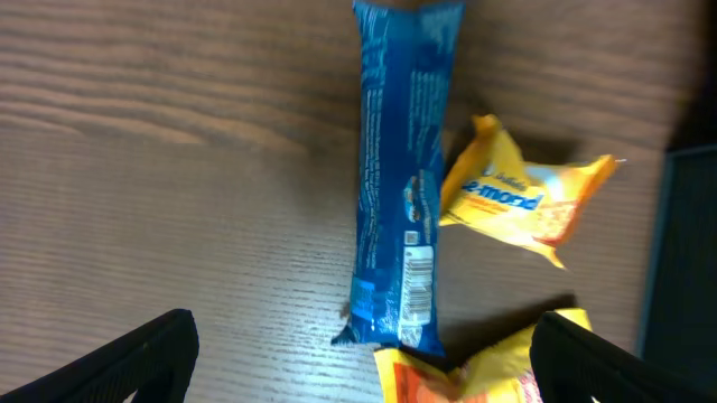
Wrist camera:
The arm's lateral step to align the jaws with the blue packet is 2 centimeters to the right.
